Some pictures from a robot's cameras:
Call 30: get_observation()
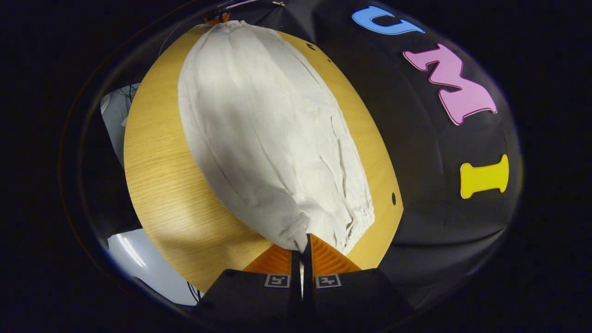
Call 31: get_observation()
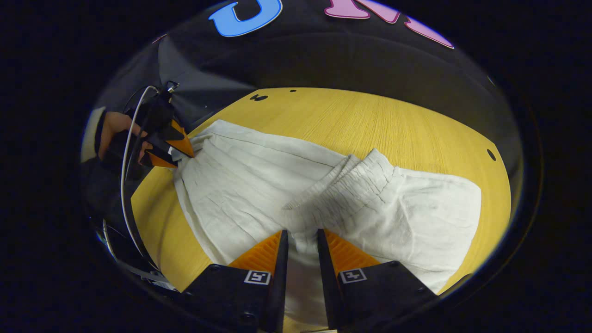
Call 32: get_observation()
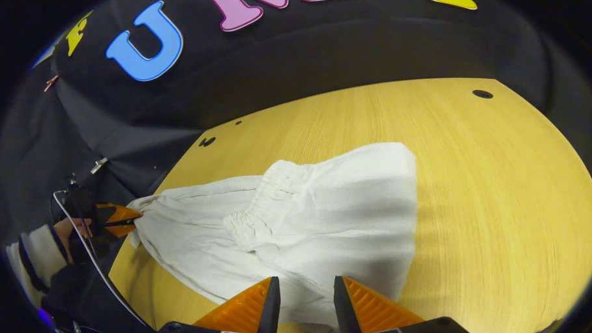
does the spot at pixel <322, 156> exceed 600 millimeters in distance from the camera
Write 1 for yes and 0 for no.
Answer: 0
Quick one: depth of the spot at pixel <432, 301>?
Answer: 131 millimeters
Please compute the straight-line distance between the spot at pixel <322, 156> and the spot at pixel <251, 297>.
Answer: 308 millimeters
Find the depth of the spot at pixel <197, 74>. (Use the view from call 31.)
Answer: 374 millimeters
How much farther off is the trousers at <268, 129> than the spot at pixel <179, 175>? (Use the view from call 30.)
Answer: 71 millimeters
